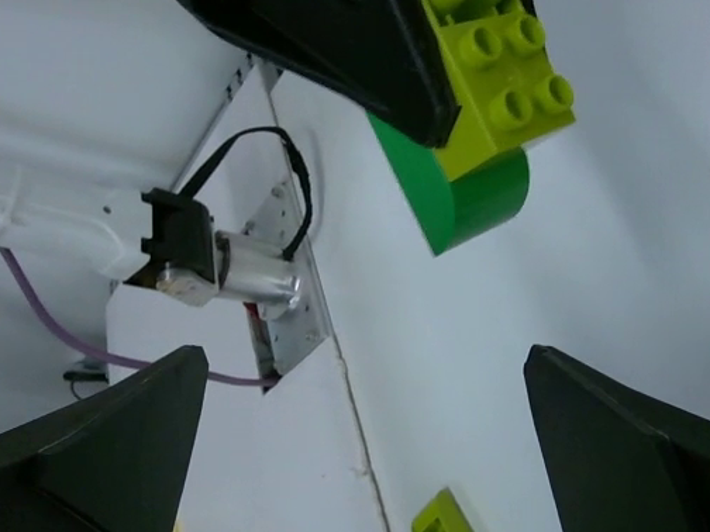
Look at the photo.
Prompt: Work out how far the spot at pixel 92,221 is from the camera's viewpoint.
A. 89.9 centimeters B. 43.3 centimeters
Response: B

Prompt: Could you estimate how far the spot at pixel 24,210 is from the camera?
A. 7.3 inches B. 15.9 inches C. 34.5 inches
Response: B

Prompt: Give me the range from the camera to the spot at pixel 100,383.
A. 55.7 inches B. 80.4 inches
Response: A

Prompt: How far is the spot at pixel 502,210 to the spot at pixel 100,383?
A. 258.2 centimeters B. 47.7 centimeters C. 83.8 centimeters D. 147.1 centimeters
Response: D

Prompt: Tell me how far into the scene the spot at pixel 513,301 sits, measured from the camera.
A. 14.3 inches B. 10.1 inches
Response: A

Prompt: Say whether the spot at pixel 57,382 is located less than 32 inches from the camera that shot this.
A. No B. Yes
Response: A

